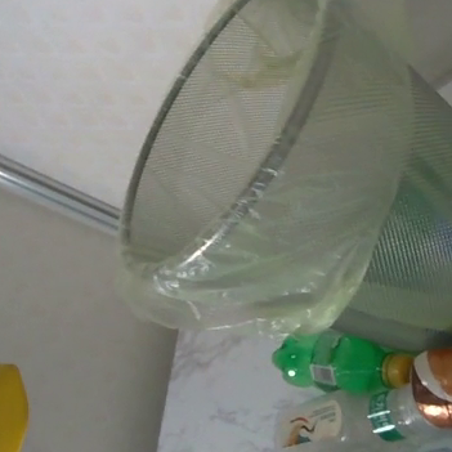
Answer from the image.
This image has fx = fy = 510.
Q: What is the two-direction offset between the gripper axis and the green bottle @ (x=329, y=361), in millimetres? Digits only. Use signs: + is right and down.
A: [+64, +273]
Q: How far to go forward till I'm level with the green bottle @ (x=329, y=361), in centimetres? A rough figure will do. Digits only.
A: 31
